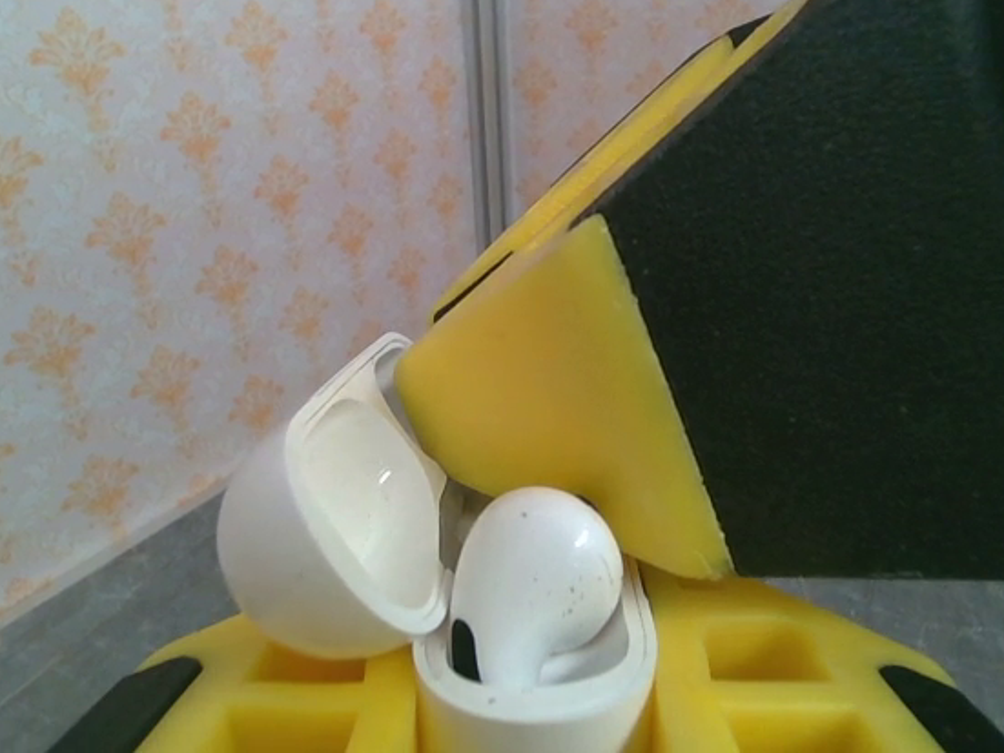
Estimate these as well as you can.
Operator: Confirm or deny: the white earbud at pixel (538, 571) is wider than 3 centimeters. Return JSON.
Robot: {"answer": false}
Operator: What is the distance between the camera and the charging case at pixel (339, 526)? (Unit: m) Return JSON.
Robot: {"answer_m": 0.064}
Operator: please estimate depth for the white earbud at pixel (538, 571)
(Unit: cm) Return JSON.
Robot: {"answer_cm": 6.6}
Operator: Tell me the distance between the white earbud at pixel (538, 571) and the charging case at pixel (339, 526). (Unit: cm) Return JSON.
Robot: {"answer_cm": 1.9}
